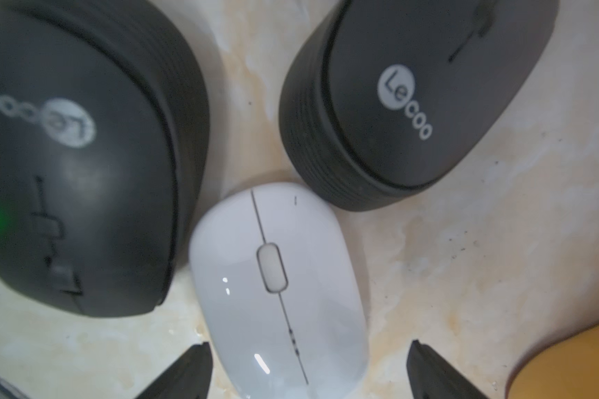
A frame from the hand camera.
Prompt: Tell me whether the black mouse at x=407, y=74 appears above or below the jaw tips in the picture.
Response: above

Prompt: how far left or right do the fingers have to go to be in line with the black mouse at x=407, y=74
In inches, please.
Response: right 1

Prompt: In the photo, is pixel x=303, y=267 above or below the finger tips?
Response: above

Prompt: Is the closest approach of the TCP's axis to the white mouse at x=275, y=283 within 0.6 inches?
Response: no

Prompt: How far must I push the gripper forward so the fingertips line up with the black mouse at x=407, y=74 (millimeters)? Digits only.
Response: 6

